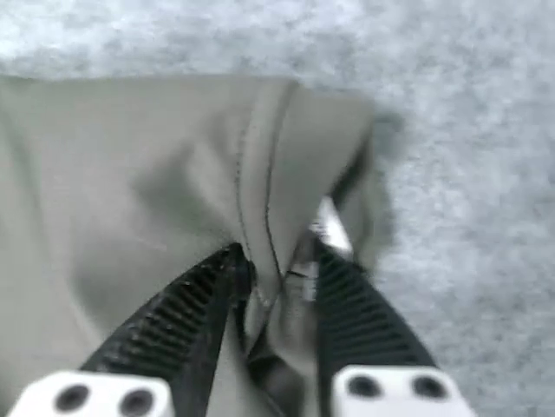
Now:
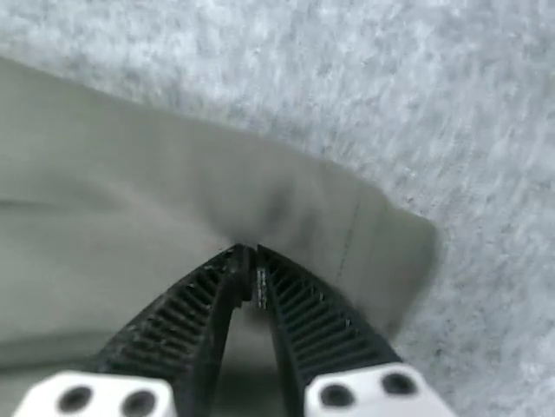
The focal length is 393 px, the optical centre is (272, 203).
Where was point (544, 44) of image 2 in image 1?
out of view
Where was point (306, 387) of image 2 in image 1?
on the gripper
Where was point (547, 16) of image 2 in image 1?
out of view
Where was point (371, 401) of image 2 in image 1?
on the gripper
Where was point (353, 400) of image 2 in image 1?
on the gripper
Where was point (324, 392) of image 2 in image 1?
on the gripper
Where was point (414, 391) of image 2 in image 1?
on the gripper
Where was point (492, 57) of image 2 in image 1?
out of view
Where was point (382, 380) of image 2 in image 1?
on the gripper
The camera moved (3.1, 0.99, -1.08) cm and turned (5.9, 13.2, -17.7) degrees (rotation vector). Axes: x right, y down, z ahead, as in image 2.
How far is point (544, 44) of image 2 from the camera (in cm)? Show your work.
Match in image 1: out of view, so can't triangulate
Depth by eye ≈ 11.9 cm
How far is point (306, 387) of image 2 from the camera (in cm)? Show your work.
Match in image 1: it moves with the camera, so can't triangulate
Depth by eye ≈ 7.9 cm
